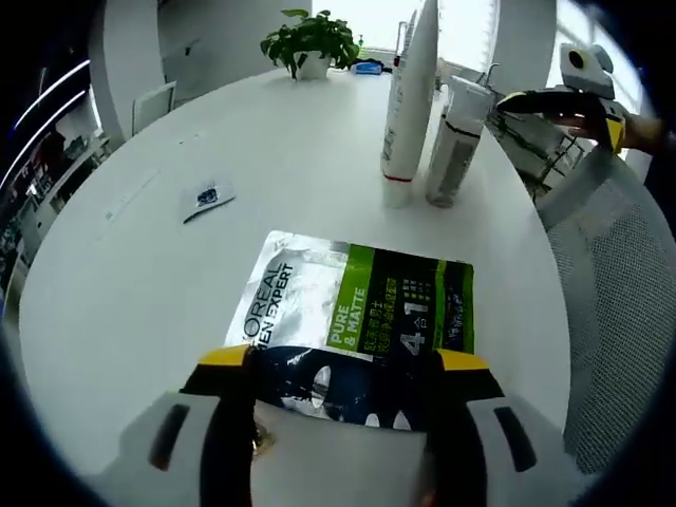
I'm trying to tell which is farther from the camera, the point at column 213, row 281 or the point at column 386, row 74.
A: the point at column 386, row 74
B: the point at column 213, row 281
A
Identify the one closer to the camera: the point at column 201, row 90 or the point at column 364, row 326.
A: the point at column 201, row 90
B: the point at column 364, row 326
B
Quick check: how far is the point at column 491, row 277 from the point at column 354, row 111?
A: 17.6 centimetres
B: 38.7 centimetres
C: 26.1 centimetres
D: 11.8 centimetres
B
What is the distance between the camera and the point at column 247, row 232?
A: 17.7 centimetres
B: 25.6 centimetres
C: 12.2 centimetres
D: 37.0 centimetres
A
The point at column 354, row 111 is how far from the camera?
A: 37.8 centimetres
B: 85.0 centimetres
C: 127.4 centimetres
D: 56.7 centimetres
A
What's the camera's distance to the point at column 491, row 277?
A: 3.8 centimetres
B: 7.6 centimetres
C: 31.4 centimetres
D: 15.5 centimetres
D
how far between the point at column 213, row 281 and the point at column 364, row 326
A: 5.1 centimetres
B: 7.6 centimetres
C: 11.4 centimetres
D: 3.4 centimetres
C
In three-dimensional space, how far apart are the point at column 201, row 90 and the point at column 247, row 232?
A: 335.8 centimetres
B: 155.6 centimetres
C: 724.7 centimetres
A
